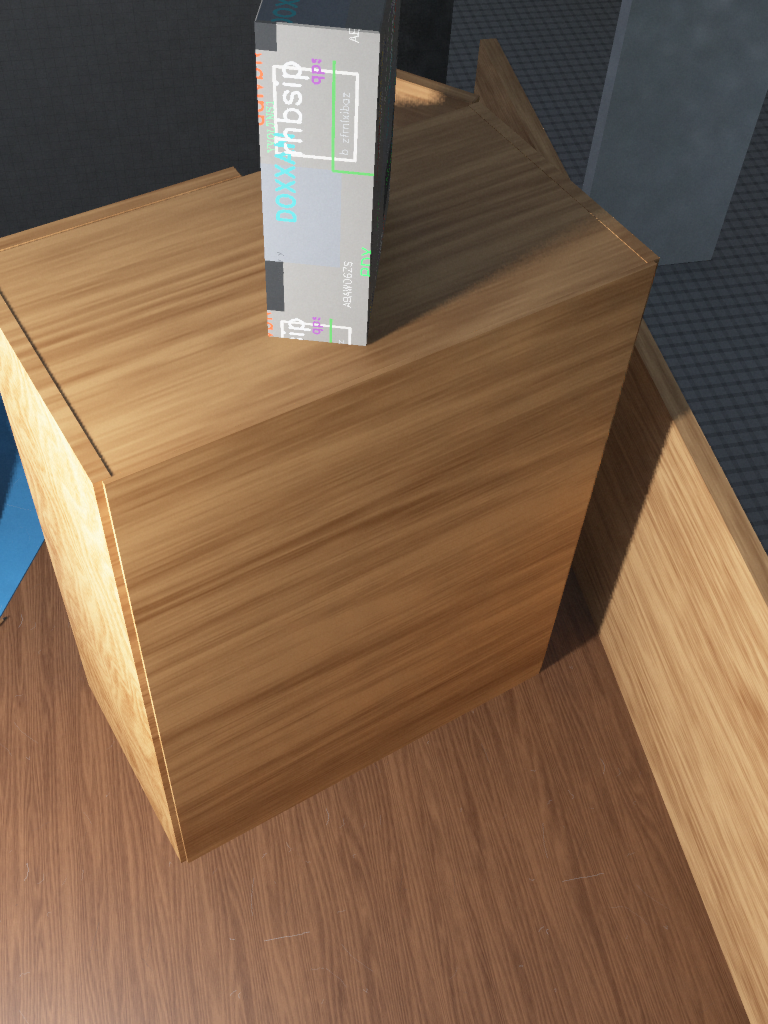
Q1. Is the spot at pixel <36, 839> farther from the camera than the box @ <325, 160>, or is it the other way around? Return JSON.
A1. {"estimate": "spot at pixel <36, 839>"}

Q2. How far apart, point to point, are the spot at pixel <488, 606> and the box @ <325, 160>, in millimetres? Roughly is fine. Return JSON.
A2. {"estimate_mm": 504}

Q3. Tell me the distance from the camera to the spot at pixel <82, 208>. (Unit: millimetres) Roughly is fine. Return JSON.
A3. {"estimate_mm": 1639}

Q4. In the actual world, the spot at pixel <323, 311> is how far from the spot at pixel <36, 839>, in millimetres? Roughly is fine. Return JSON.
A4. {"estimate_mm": 631}

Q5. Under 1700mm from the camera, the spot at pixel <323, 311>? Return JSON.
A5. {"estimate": true}

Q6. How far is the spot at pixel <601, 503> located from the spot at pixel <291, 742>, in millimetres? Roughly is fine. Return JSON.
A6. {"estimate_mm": 408}

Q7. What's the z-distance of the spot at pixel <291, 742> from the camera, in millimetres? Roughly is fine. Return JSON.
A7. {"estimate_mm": 1001}

